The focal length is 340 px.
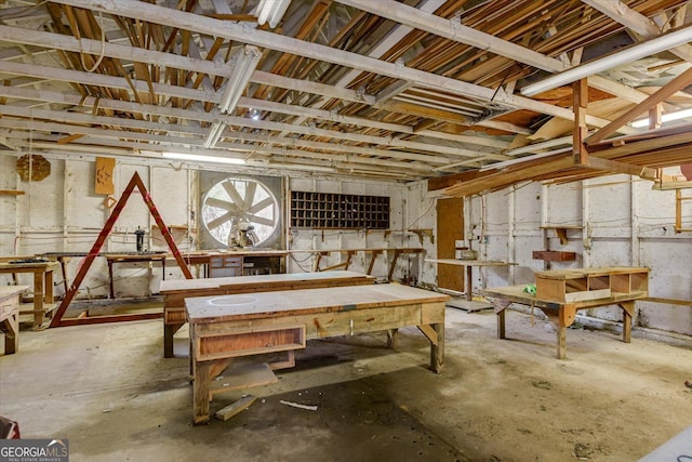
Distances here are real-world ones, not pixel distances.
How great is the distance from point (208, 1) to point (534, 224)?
5.73 metres

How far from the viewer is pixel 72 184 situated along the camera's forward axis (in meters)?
6.07

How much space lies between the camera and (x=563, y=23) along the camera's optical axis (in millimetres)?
2357

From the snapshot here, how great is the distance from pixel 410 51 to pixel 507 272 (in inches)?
198

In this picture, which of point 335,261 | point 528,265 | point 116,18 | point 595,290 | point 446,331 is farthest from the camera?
point 335,261

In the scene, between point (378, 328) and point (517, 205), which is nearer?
point (378, 328)

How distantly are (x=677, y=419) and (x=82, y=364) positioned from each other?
5050mm

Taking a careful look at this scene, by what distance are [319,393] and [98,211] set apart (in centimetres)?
575

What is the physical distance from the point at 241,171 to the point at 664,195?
22.7ft

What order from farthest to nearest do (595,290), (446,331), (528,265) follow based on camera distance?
(528,265), (446,331), (595,290)

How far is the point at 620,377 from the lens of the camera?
315 centimetres

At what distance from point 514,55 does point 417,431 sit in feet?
8.67

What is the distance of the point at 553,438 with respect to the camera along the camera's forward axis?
219 cm

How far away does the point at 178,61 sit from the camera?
250 cm

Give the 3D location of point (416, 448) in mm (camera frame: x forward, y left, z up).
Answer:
(2070, -431, -1322)

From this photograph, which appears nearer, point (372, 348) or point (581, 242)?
point (372, 348)

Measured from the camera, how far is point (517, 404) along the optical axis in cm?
262

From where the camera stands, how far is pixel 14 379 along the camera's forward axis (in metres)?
2.99

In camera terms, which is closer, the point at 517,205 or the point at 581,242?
the point at 581,242

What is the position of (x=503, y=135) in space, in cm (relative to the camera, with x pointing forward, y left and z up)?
(504, -233, 141)

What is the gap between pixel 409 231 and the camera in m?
8.62

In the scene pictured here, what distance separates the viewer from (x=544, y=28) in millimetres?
2273

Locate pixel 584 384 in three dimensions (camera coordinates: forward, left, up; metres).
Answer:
(2.98, -2.09, -1.34)
